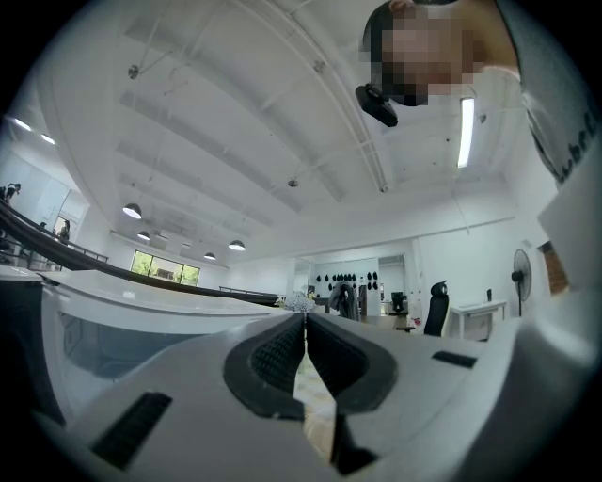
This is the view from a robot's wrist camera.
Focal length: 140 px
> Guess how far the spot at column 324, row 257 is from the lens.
about 17.0 feet
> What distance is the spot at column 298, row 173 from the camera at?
about 10.5 feet
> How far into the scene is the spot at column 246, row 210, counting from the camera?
about 14.9 feet
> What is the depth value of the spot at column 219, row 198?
about 12.6 feet
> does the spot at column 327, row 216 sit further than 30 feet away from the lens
no
